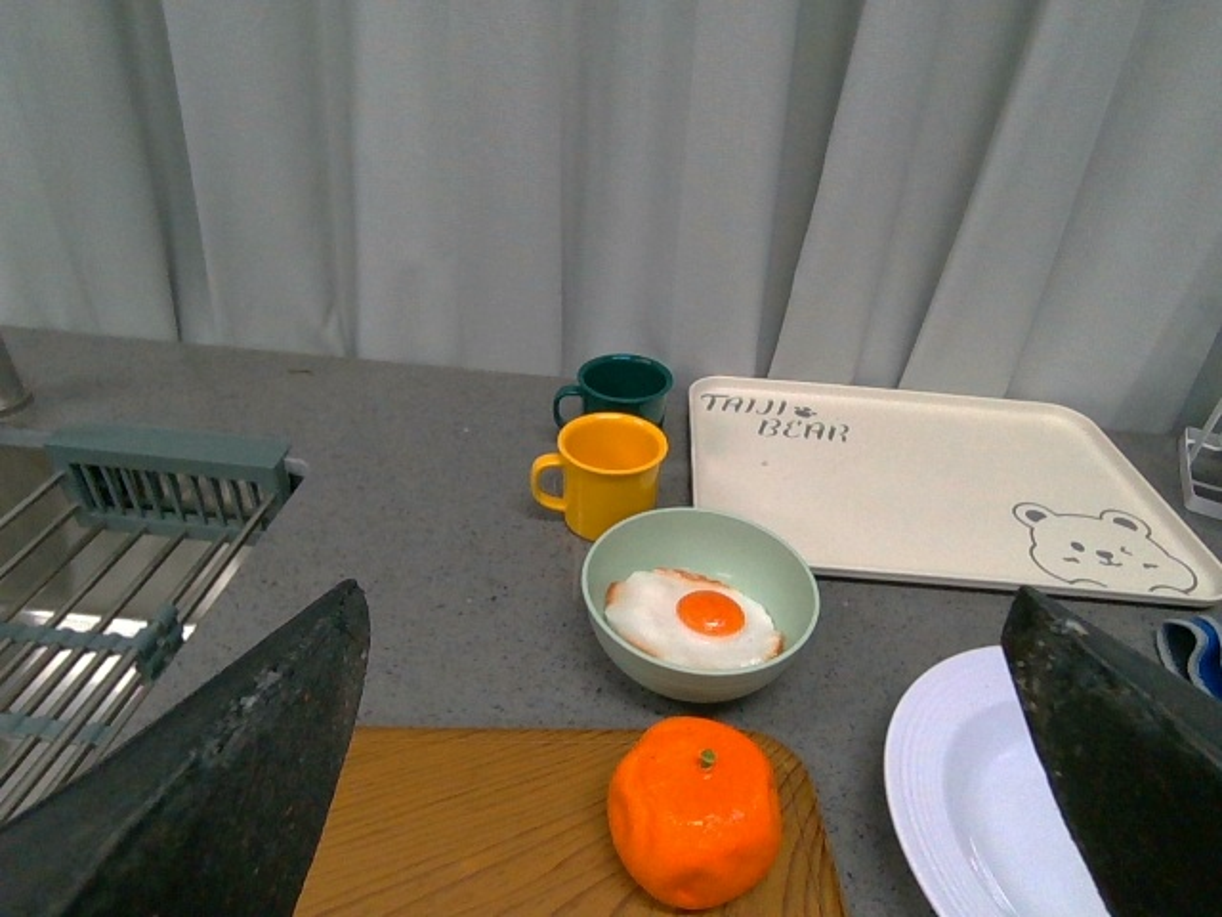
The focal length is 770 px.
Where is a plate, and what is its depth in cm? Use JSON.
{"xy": [986, 841], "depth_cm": 36.1}
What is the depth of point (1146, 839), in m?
0.075
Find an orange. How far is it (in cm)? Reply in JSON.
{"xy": [694, 801], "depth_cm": 30.3}
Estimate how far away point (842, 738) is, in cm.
41.4
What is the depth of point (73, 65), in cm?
62.8
